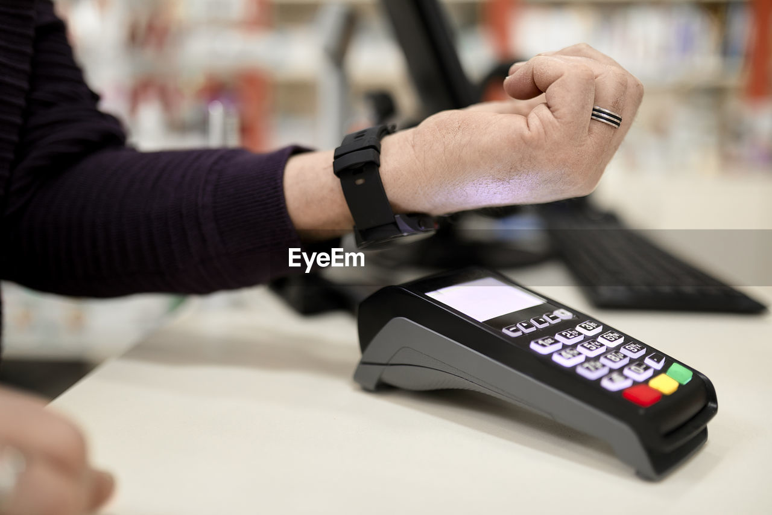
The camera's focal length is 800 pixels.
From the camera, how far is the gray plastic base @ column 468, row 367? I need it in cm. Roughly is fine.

38 centimeters

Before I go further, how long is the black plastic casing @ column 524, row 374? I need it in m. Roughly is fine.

0.17 meters

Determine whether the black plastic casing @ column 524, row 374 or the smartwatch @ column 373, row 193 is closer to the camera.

the black plastic casing

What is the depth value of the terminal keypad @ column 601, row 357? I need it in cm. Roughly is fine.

38 centimeters

